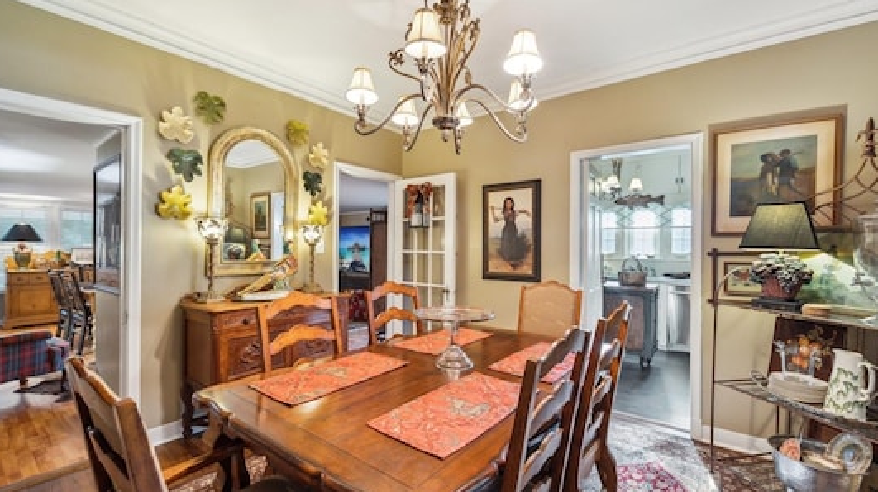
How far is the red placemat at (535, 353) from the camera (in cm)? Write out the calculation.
Endpoints: (501, 359), (569, 374)
Physical span: about 32.3 cm
Apparent span = sqrt((569 - 501)^2 + (374 - 359)^2) = 70 px
Focal length: about 400 px
Depth = focal length * physical span / apparent span = 400 * 32.3 / 70 = 184.6 cm
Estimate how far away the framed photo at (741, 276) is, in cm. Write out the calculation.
Endpoints: (743, 255), (743, 298)
Physical span: about 27.2 cm
Apparent span = 298 - 255 = 43 px
Depth = focal length * physical span / apparent span = 400 * 27.2 / 43 = 253.0 cm
